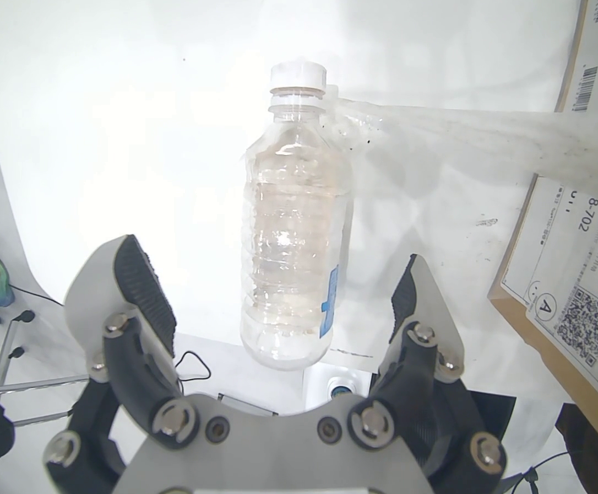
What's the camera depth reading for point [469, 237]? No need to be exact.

188 mm

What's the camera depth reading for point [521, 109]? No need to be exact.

155 mm

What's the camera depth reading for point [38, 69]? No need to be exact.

181 mm

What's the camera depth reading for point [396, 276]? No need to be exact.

206 mm

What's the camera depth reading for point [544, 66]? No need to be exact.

145 mm

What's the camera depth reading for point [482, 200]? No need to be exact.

177 mm

